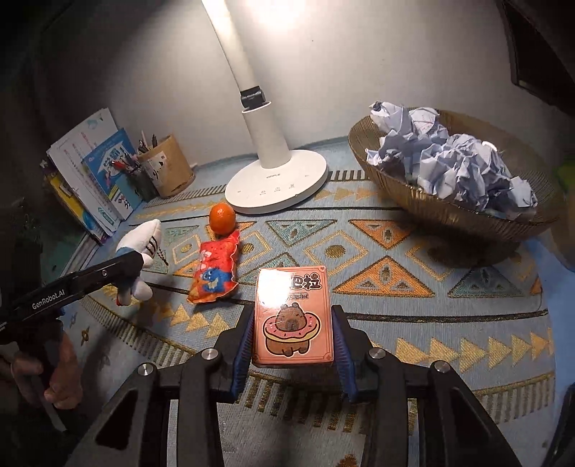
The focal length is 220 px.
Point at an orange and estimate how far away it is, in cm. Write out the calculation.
Location: (222, 216)
Opposite edges: (208, 221), (236, 218)
Apparent size = sqrt((236 - 208)^2 + (221 - 218)^2) = 28 px
Actual size: about 3.4 cm
Depth = focal length * actual size / apparent size = 220 * 3.4 / 28 = 26.7 cm
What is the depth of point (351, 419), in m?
0.115
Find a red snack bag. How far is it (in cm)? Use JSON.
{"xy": [216, 273], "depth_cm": 20.8}
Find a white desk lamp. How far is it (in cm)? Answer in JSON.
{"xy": [277, 183], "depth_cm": 29.4}
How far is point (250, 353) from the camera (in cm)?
9.5
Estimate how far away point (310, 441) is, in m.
0.111
